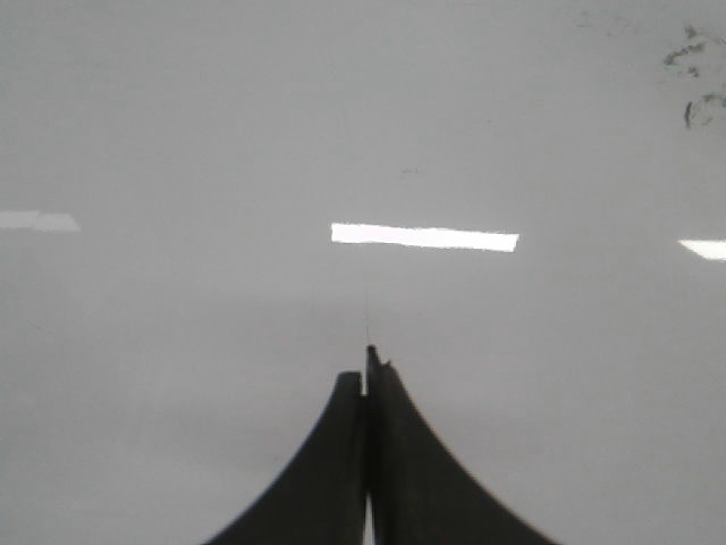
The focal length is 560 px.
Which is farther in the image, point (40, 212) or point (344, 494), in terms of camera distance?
point (40, 212)

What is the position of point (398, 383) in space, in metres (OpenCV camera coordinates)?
(0.008, 0.024, 0.108)

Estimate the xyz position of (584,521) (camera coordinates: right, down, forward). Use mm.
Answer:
(125, 145, 312)

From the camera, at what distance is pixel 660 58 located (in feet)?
1.041

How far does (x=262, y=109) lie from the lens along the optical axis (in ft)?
1.063

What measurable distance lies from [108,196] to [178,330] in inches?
3.46

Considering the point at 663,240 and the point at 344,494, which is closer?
the point at 344,494

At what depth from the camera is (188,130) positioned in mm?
326

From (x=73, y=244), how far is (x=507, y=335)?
25.5 cm

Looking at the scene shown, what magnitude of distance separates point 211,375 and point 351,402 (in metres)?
0.244

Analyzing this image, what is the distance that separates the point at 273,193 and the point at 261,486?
167 millimetres

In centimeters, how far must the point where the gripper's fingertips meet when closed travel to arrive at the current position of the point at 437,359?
20.6

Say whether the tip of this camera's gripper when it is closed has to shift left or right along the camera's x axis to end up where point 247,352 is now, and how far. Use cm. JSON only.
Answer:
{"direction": "left", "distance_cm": 6.7}

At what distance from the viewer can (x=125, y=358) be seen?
1.063 ft

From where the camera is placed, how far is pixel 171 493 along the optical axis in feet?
1.055

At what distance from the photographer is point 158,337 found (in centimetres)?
32.3

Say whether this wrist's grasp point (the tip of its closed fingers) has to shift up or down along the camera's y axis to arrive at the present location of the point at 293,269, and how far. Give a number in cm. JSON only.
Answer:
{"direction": "up", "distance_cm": 2.6}

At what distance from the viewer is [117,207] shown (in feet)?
1.070

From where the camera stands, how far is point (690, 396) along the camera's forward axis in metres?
0.312

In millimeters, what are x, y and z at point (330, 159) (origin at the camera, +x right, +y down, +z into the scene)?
(-17, -58, 322)

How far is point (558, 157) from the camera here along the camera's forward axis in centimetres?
31.8

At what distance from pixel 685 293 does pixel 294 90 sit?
0.814 ft

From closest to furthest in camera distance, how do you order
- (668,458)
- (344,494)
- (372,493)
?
(344,494) → (372,493) → (668,458)

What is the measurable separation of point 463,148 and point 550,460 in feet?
0.596

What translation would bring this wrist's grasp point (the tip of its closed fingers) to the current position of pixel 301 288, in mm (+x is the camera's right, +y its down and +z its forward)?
(-36, -15, 204)

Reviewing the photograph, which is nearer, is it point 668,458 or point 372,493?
point 372,493

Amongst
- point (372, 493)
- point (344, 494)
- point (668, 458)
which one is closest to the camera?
point (344, 494)
